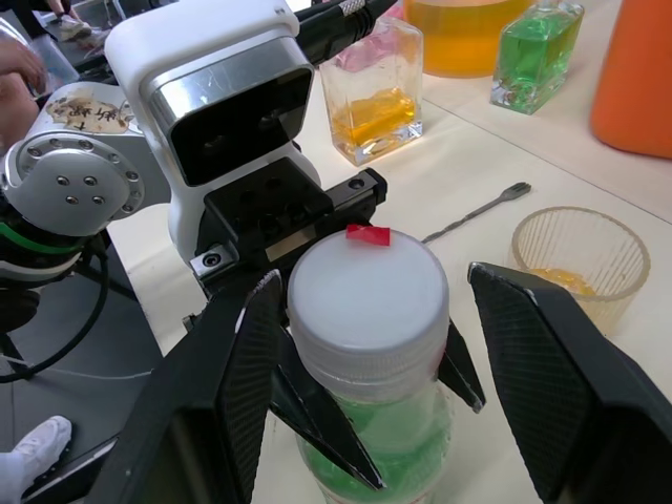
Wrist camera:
the juice @ 479,20 z-depth: 48.2cm
the white cap @ 368,305 span across: 3.8cm
dist the white cap @ 368,305 to the juice @ 479,20: 50.4cm
